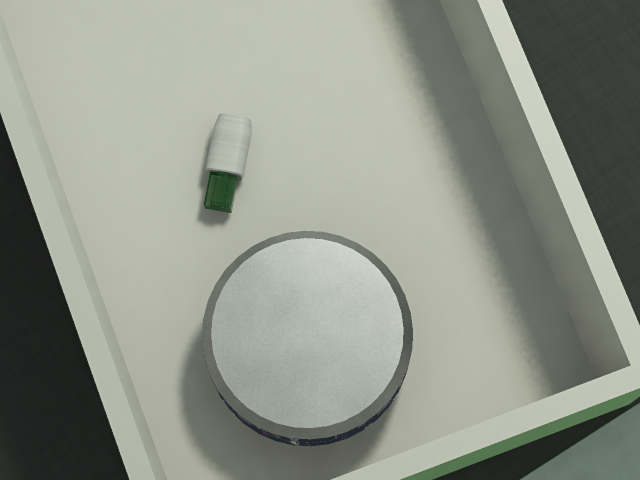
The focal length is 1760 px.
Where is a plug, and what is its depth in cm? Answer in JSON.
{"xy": [226, 160], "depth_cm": 74.0}
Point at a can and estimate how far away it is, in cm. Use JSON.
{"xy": [307, 338], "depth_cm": 70.1}
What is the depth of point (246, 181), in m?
0.75
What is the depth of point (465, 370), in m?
0.73
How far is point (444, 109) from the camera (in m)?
0.76
